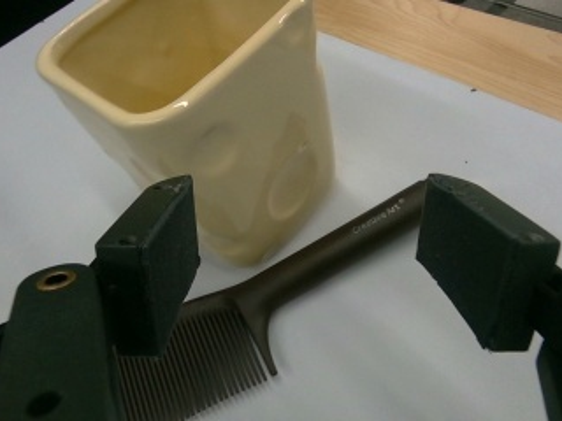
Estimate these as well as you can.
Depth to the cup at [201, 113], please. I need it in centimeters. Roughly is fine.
Somewhere near 11 cm.
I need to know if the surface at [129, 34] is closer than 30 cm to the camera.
yes
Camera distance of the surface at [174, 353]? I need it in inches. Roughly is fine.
Its depth is about 7 in.
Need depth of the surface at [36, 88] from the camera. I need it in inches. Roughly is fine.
Roughly 13 in from the viewpoint.
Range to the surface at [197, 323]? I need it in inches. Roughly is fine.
Roughly 7 in.
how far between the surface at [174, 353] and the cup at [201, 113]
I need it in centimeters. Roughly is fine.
12 cm or so.
